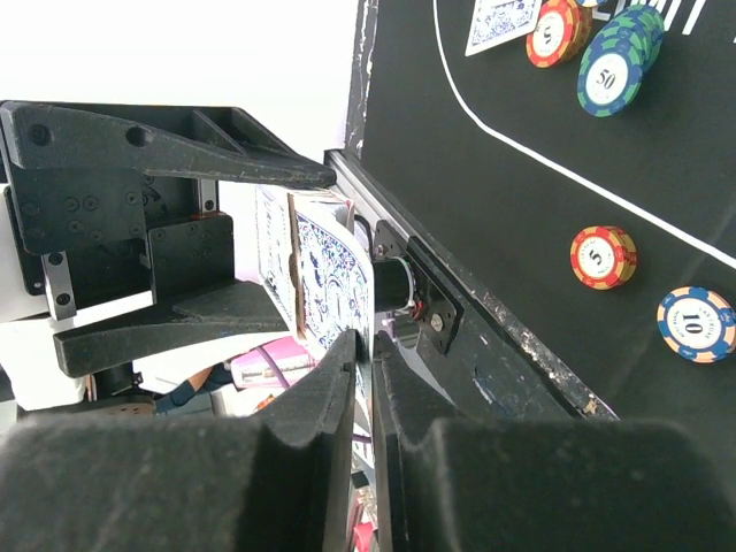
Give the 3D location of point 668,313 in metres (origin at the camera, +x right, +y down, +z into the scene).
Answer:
(0.172, 0.019, 0.256)

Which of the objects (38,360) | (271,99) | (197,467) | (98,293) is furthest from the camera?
(271,99)

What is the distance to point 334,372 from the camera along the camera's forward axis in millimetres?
104

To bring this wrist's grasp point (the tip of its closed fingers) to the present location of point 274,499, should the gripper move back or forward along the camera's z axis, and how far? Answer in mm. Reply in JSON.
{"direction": "back", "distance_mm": 101}

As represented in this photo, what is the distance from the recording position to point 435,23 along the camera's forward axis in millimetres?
434

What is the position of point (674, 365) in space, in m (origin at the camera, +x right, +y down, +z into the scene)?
(0.183, 0.051, 0.267)

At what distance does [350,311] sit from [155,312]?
12.3 centimetres

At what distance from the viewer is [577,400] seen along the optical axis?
36.1 centimetres

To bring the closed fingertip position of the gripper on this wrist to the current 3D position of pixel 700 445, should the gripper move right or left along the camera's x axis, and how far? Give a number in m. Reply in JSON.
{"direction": "right", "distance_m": 0.025}

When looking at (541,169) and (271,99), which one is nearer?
(541,169)

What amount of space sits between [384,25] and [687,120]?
38.4 centimetres

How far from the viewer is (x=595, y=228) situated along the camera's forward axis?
28.5 cm

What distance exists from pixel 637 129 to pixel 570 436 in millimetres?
294

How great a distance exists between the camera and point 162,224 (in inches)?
8.72

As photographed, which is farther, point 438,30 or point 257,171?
point 438,30

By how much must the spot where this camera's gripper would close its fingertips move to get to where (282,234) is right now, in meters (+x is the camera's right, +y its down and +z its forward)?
(-0.035, -0.039, 0.041)

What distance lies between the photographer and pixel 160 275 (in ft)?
0.74

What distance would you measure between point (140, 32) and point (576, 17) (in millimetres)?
513

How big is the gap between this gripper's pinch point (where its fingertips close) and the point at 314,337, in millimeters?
38

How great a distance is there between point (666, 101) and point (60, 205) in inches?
12.18

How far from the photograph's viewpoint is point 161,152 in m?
0.18

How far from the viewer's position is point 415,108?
0.49m

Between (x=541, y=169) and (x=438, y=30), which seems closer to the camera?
(x=541, y=169)

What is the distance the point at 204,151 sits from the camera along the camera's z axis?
18.4 centimetres

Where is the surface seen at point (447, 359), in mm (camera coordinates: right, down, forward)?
(89, 89, 509)

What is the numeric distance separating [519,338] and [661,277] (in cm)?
16.0

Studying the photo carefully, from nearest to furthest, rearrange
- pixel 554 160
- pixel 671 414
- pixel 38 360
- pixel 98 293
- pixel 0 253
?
1. pixel 0 253
2. pixel 98 293
3. pixel 671 414
4. pixel 554 160
5. pixel 38 360
